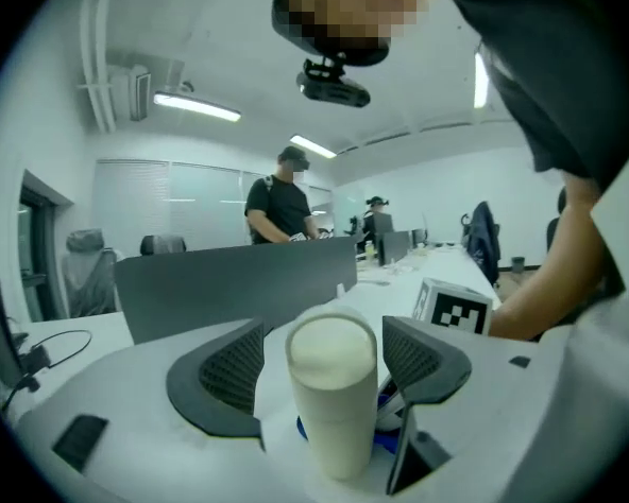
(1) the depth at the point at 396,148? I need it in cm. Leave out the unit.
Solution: 294.0
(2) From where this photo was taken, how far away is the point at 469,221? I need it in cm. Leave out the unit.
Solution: 151.3
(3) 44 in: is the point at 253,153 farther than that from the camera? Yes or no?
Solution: yes
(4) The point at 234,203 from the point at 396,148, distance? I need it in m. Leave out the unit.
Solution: 3.563
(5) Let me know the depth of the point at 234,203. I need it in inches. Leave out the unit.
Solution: 93.4
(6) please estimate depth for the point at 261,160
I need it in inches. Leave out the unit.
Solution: 103.6
